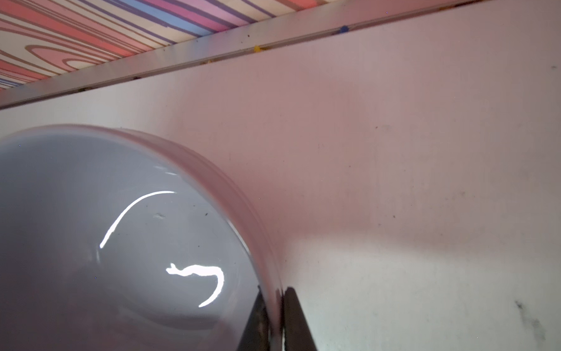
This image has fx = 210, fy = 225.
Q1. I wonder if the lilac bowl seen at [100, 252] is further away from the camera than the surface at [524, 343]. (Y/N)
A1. Y

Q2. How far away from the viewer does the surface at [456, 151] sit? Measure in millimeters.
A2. Approximately 116 mm

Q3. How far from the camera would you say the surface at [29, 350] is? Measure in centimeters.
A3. Approximately 10.4 cm

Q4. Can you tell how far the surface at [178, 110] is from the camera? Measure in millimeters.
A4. Approximately 174 mm

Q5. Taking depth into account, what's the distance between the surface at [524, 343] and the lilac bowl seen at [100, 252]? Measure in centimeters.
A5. Approximately 22.9 cm

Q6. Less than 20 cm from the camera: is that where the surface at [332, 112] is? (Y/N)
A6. Y

